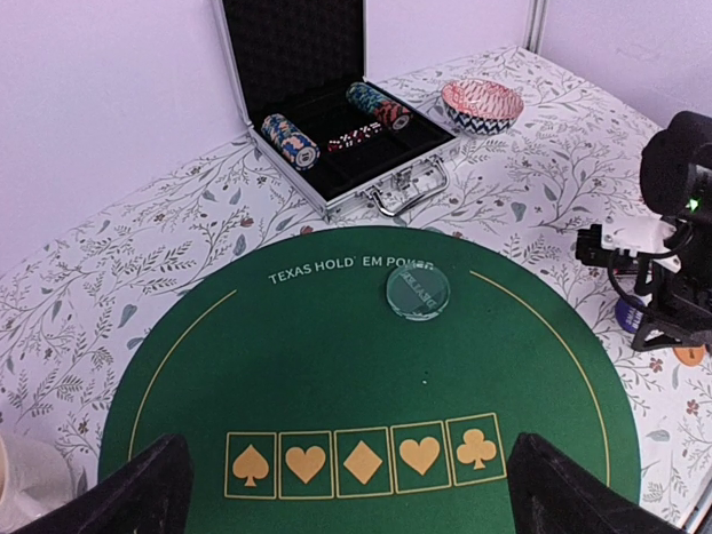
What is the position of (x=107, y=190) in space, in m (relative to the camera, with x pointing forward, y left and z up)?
(0.463, 0.348, 0.107)

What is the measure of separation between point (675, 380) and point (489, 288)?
8.89 inches

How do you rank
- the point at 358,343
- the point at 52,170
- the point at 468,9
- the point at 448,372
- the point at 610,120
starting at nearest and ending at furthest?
the point at 448,372 → the point at 358,343 → the point at 52,170 → the point at 610,120 → the point at 468,9

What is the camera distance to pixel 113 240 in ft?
1.44

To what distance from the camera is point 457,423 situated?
0.29 metres

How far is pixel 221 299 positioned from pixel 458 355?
0.23 m

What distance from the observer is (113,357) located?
341 millimetres

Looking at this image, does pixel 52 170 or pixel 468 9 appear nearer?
pixel 52 170

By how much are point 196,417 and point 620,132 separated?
2.388ft

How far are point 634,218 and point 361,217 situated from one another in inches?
11.08

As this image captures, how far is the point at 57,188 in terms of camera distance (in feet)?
1.34

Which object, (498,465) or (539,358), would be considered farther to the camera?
(539,358)

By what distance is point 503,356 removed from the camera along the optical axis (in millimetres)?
324

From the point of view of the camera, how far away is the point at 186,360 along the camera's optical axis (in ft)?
1.10

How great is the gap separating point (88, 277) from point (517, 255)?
0.50 meters

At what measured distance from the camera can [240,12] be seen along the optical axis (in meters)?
0.38

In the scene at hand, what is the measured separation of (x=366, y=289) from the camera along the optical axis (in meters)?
0.37

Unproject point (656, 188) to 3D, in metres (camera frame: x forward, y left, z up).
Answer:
(0.201, -0.198, 0.051)

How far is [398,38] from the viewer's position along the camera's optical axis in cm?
57.7

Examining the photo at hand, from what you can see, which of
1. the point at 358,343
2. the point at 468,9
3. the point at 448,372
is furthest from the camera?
the point at 468,9

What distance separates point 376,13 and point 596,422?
0.61m

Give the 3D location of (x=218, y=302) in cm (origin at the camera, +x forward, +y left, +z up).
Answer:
(37.3, 13.8, -3.6)

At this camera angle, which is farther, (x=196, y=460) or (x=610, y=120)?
(x=610, y=120)
